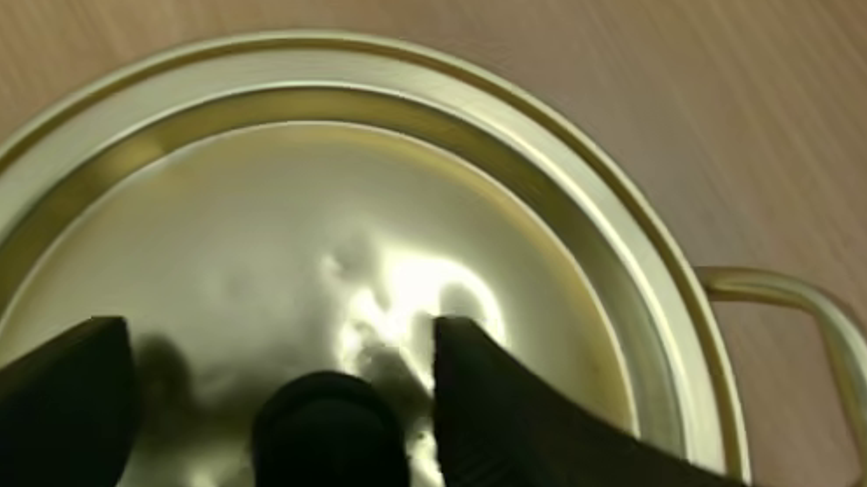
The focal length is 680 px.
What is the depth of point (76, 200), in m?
0.14
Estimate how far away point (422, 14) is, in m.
0.23
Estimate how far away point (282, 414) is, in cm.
11.6
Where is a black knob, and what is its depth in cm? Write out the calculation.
Position in the image: (330, 465)
Endpoints: (254, 475), (408, 462)
Size in pixels = √((408 − 254)² + (475 − 462)²) = 155 px
Physical size ≈ 2.6 cm
Distance = focal length × physical size ÷ size in pixels = 680 × 2.6 ÷ 155 = 11.4 cm
